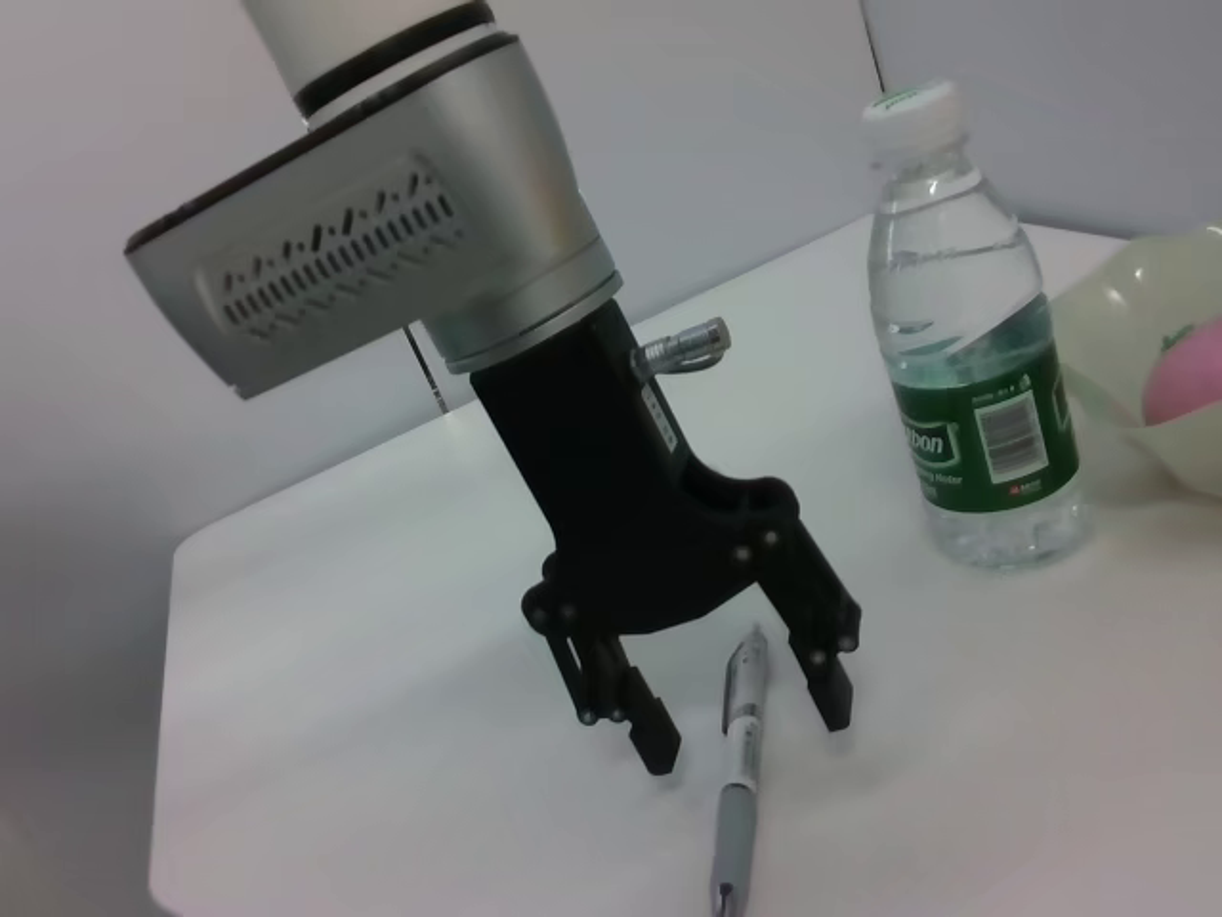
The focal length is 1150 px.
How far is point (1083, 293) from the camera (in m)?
0.518
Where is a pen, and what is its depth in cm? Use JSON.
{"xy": [749, 663], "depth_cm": 43.4}
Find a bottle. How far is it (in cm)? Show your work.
Position in the image: (957, 285)
Opposite edges: (912, 91), (1015, 567)
Size in the image = √((1015 - 912)² + (567 - 91)²) = 487 px
Real size ≈ 17.9 cm
Depth = focal length × real size / size in the image = 1150 × 17.9 / 487 = 42.3 cm
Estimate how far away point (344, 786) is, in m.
0.475
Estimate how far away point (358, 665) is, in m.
0.563
